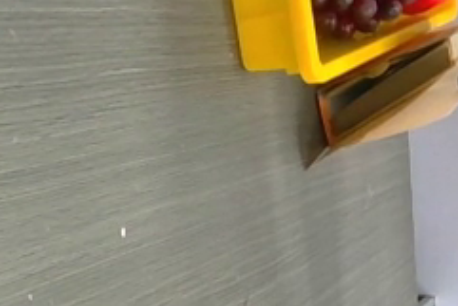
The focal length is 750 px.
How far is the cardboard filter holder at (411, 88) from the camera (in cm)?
62.5
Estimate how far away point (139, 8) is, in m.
0.445
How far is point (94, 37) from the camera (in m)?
0.413
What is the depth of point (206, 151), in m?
0.503
